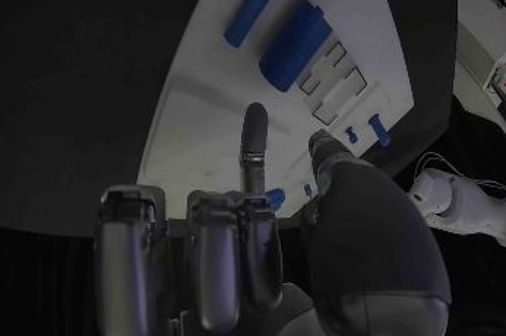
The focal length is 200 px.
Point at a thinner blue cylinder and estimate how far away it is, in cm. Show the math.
Pixel: (306, 32)
Opposite edges: (271, 83), (320, 8)
Size in the image = √((320 - 271)² + (83 - 8)²) = 90 px
Physical size ≈ 6.0 cm
Distance from the camera = focal length × physical size / size in the image = 200 × 6.0 / 90 = 13.3 cm
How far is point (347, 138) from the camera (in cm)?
31.7
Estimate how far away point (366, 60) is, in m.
0.210
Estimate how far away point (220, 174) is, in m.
0.244
